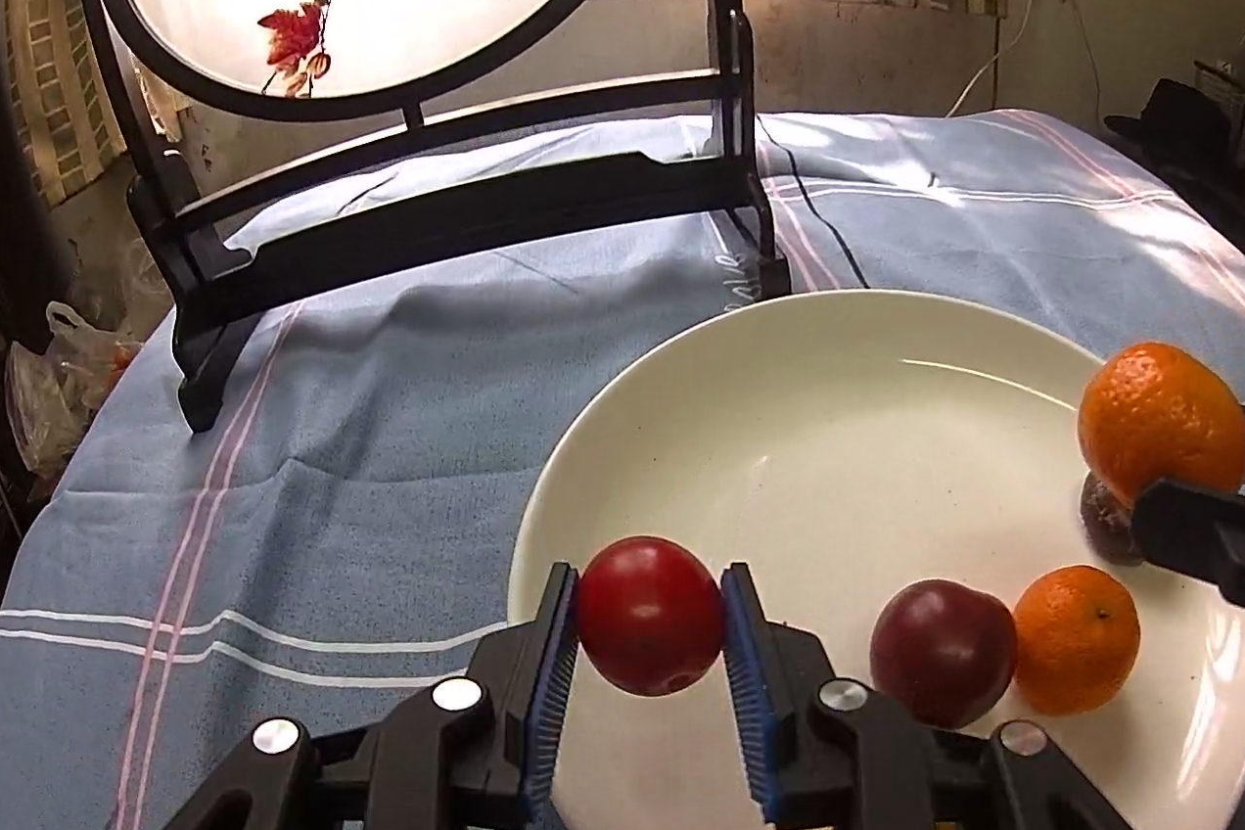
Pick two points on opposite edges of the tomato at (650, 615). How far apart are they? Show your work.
True span ≈ 3.1 cm
Opposite edges: (650, 536), (650, 695)
Apparent span = 695 − 536 = 159 px
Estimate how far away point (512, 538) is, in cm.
21.7
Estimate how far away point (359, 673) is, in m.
0.18
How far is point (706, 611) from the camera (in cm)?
11.0
